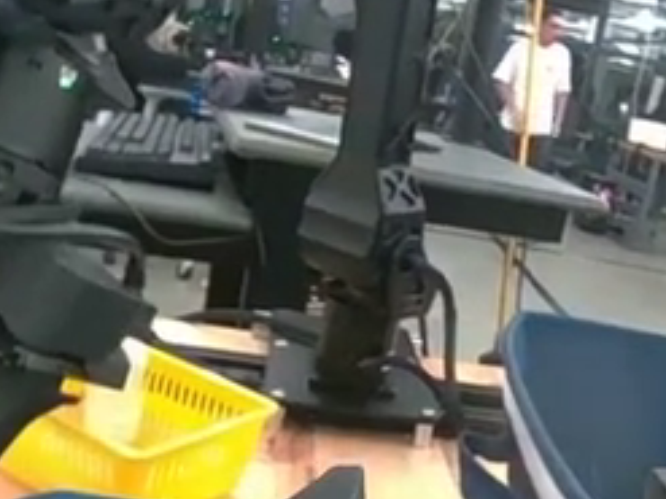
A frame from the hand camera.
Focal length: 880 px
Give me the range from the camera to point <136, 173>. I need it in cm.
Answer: 104.8
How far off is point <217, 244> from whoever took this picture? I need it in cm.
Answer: 96.5
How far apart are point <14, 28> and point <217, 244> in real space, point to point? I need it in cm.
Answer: 59.2
